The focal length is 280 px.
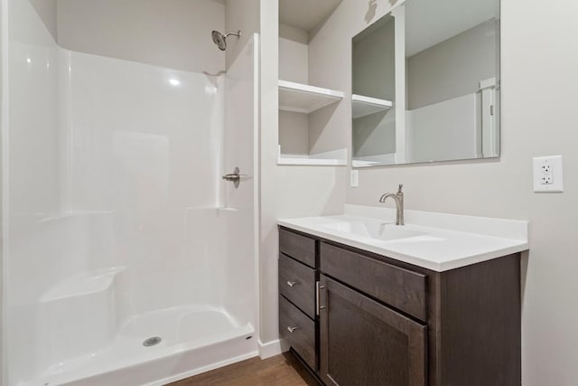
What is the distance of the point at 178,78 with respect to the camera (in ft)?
7.08

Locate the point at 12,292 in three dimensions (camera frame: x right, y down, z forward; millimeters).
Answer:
(-1169, 420, 1171)

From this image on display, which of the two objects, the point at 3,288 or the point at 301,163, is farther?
the point at 301,163

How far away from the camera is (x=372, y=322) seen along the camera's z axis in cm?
98

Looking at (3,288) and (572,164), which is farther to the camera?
(3,288)

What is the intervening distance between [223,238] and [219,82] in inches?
50.3

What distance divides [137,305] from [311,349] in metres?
1.37

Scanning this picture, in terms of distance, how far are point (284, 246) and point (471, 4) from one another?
1.44 m

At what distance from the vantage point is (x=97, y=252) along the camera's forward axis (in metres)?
1.89

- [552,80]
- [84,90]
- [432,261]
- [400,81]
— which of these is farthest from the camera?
[84,90]

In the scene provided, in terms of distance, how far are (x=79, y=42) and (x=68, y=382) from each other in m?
1.99

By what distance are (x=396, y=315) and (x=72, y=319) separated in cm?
167

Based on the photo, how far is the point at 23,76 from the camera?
1.29 meters

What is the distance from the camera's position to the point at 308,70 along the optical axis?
238 cm

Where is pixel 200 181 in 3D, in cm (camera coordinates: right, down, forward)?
(-72, -10, 226)

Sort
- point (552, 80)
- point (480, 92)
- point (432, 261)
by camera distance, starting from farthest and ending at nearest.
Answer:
point (480, 92), point (552, 80), point (432, 261)

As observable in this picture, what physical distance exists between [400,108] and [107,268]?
2.15 metres

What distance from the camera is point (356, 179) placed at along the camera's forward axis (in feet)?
5.94

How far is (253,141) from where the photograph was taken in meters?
1.67

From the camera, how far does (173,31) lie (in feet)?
7.02

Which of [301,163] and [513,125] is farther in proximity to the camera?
[301,163]

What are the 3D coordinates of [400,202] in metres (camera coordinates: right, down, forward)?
(0.57, 0.05, 1.41)

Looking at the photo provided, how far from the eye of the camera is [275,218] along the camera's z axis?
66.1 inches
